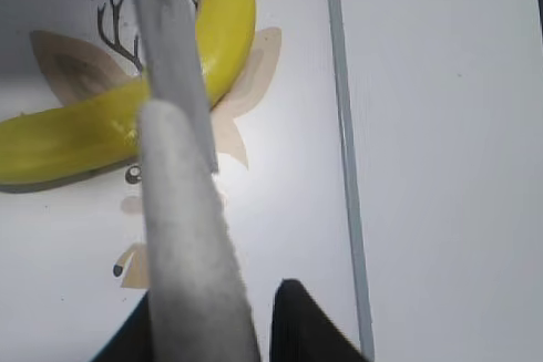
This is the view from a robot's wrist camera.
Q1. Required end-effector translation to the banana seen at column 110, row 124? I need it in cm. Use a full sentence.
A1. Relative to the gripper's fingertips, the banana seen at column 110, row 124 is positioned 5.5 centimetres left, 0.2 centimetres up and 16.6 centimetres forward.

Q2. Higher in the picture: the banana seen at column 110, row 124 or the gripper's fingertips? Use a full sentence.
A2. The banana seen at column 110, row 124 is higher in the picture.

